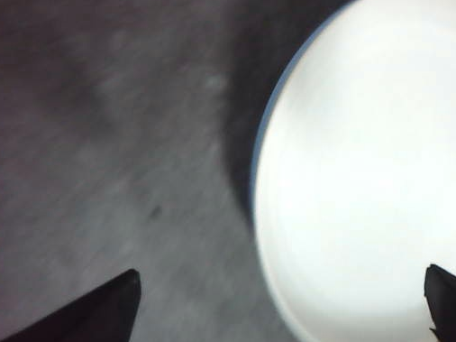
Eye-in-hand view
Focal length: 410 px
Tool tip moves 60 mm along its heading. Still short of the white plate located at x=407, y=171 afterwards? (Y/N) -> Y
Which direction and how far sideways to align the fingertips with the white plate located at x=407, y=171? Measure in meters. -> Best guess: 0.07 m to the right.
